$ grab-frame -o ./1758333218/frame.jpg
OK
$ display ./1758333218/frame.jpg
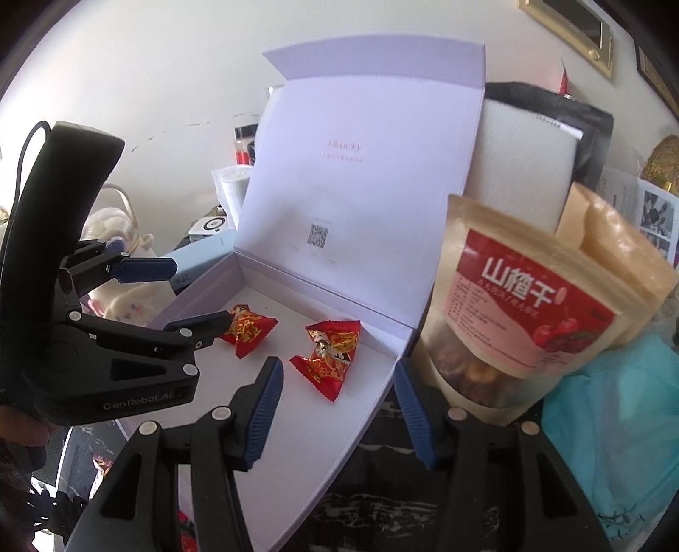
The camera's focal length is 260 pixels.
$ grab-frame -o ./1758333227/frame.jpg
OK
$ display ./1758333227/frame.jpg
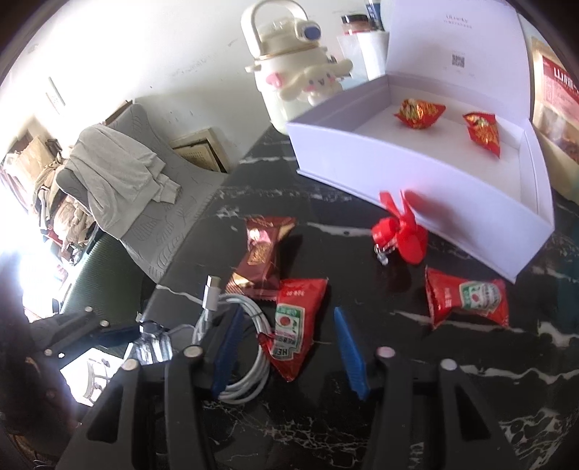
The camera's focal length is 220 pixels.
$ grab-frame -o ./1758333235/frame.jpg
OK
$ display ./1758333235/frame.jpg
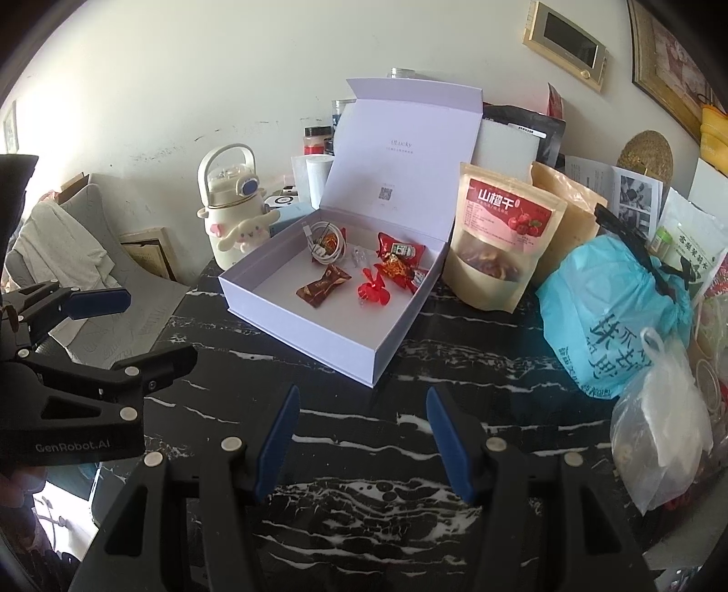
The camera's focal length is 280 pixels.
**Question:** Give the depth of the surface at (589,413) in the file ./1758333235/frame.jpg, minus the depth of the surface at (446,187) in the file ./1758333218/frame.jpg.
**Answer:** 6.2 centimeters.

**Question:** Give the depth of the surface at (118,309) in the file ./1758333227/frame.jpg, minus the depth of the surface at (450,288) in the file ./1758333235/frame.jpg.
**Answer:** 28.8 centimeters.

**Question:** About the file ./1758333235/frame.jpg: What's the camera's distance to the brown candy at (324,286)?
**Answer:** 36.2 centimeters.

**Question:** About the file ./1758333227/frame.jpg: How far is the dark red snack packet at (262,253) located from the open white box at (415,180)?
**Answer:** 11.5 centimeters.

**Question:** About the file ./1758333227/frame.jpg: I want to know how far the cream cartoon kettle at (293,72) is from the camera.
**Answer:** 17.9 centimeters.

